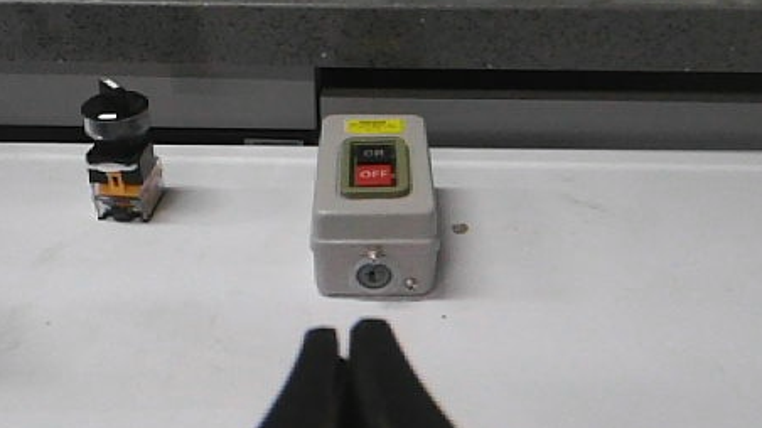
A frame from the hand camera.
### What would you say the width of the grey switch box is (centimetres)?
I'd estimate 5 cm.

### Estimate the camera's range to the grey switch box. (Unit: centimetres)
I'd estimate 37 cm.

